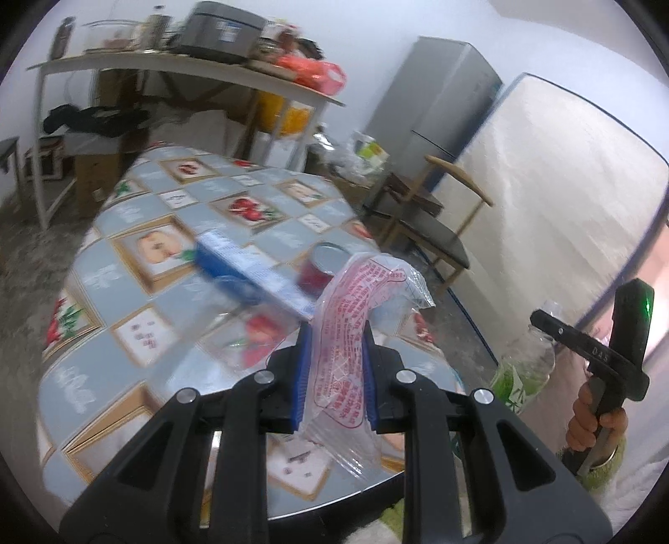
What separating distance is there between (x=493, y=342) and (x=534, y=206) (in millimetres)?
904

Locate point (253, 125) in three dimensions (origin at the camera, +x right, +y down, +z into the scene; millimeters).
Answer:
(-530, -904, 1407)

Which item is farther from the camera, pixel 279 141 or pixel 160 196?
pixel 279 141

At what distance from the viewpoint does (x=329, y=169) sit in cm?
155.5

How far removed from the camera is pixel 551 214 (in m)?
1.145

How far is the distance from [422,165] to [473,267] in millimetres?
883

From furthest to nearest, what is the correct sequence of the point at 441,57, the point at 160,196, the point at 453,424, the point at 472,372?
the point at 441,57 → the point at 472,372 → the point at 160,196 → the point at 453,424

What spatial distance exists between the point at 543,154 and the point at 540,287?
35.12 inches

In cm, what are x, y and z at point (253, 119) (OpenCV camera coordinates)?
(-52.5, -93.4, 137.5)

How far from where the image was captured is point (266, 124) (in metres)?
1.493

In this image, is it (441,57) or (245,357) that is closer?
(245,357)

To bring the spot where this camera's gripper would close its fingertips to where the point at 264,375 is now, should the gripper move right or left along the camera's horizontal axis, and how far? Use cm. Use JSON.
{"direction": "left", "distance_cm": 2.3}

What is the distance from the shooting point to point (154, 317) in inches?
9.34

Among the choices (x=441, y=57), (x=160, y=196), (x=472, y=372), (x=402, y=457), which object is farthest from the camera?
(x=441, y=57)

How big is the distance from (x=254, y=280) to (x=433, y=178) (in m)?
1.961

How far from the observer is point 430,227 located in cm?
117.4

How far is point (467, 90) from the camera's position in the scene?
55.79 inches

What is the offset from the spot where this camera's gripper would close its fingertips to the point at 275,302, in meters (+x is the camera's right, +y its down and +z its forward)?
(-0.072, 0.007, 0.171)

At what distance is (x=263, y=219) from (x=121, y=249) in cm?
27.7

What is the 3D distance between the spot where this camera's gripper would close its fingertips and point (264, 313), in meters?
0.213

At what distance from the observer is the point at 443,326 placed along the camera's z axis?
1.371 metres

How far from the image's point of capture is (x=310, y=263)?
308mm

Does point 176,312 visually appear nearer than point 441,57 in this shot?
Yes

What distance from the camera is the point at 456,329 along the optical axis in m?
1.409

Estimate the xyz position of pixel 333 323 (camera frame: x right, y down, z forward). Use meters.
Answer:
(-0.001, 0.024, 0.107)

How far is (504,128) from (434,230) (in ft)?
3.893

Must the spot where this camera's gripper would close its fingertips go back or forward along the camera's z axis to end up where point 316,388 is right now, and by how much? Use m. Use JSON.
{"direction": "back", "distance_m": 0.034}
